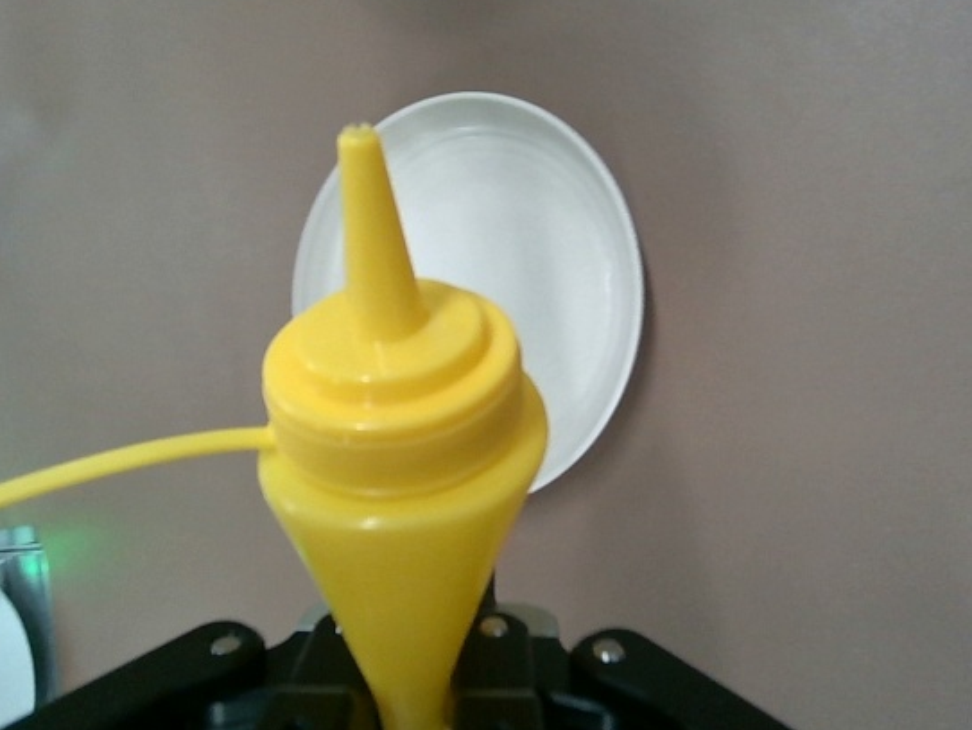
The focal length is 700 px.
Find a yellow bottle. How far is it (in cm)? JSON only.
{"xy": [404, 406], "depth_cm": 8.5}
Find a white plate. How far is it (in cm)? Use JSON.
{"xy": [515, 214], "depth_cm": 33.4}
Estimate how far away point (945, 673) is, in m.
0.261
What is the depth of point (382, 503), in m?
0.087
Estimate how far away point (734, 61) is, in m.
0.290
